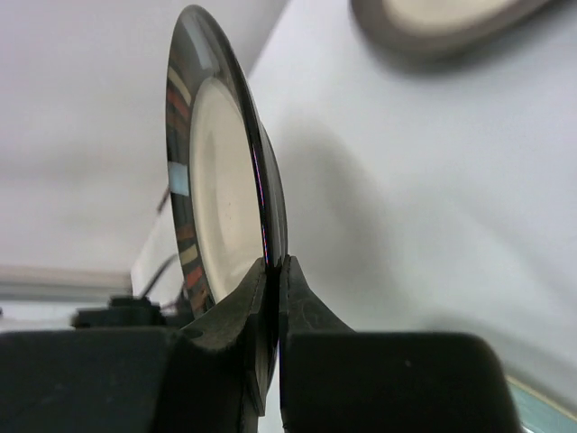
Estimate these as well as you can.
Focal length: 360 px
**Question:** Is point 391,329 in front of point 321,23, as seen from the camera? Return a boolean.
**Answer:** True

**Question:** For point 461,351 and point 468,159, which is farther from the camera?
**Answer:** Looks like point 468,159.

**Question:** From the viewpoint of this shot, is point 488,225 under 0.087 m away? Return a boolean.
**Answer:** False

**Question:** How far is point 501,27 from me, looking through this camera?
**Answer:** 0.199 m, roughly.

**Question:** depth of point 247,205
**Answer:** Depth: 0.195 m.

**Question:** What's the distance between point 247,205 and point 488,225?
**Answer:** About 0.144 m, straight-line.

